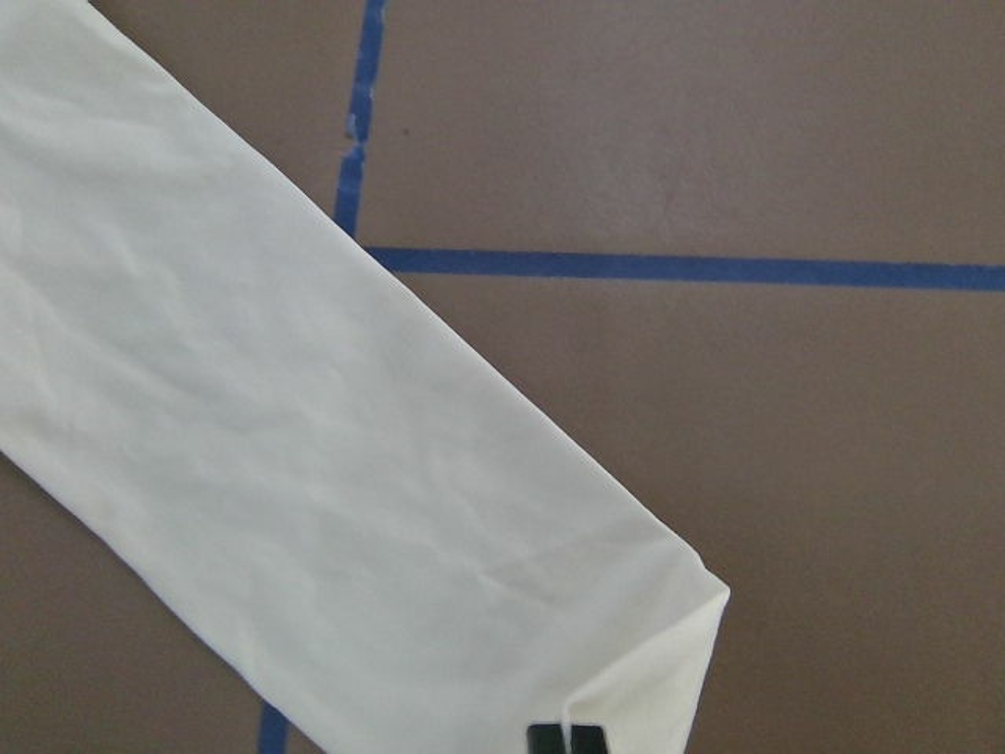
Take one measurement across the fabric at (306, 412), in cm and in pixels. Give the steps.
Physical size ≈ 14.1 cm
Edges: (149, 585), (412, 297)
Size in pixels = √((412 − 149)² + (585 − 297)²) = 390 px
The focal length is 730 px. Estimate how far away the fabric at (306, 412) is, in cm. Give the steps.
Depth = focal length × physical size / size in pixels = 730 × 14.1 / 390 = 26.4 cm
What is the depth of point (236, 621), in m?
0.25
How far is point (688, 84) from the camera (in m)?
0.30
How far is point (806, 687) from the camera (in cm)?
23.5
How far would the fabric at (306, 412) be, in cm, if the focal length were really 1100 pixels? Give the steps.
Depth = focal length × physical size / size in pixels = 1100 × 14.1 / 390 = 39.8 cm
